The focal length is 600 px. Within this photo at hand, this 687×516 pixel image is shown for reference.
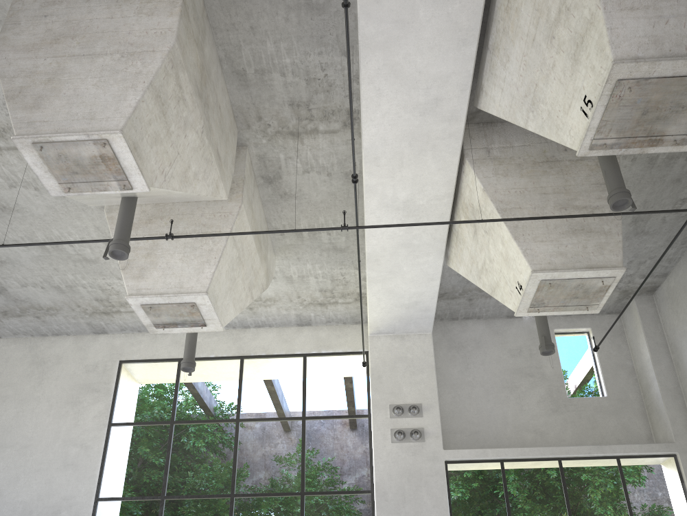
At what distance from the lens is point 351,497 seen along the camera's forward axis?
27161 millimetres

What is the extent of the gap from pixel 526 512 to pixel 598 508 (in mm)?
4083

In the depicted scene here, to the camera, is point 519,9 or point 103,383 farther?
point 103,383

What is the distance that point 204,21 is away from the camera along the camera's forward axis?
7878mm

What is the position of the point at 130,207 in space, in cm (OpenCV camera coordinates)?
(-254, -58, 732)

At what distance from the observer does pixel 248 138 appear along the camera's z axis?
970 centimetres

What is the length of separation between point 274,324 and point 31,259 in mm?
5322

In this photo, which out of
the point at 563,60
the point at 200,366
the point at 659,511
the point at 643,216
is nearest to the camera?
the point at 563,60

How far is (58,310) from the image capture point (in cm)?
1372

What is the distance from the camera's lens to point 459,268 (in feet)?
35.0

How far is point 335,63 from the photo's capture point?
341 inches

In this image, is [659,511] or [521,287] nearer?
[521,287]

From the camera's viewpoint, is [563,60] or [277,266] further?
[277,266]

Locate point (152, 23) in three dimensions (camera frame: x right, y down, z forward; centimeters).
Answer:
(-201, -243, 674)

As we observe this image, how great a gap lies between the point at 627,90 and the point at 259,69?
4882 millimetres

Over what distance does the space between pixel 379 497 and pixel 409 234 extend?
5085 millimetres

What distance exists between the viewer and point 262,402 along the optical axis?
6204 cm

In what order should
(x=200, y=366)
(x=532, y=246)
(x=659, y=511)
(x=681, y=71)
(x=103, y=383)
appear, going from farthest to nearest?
(x=659, y=511) → (x=200, y=366) → (x=103, y=383) → (x=532, y=246) → (x=681, y=71)

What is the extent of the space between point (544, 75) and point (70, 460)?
12.0m

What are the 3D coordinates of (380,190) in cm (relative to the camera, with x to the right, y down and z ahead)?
(57, -102, 958)

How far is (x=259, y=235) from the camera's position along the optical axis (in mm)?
10379

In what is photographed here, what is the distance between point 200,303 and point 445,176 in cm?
409

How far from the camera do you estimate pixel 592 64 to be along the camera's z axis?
5859 millimetres
